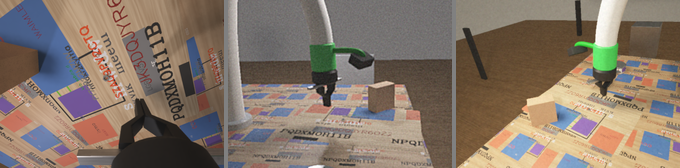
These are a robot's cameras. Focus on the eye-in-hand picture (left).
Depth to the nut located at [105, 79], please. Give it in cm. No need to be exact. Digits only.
18
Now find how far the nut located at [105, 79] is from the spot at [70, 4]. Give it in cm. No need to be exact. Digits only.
11
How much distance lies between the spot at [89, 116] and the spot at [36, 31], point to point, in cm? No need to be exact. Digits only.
16
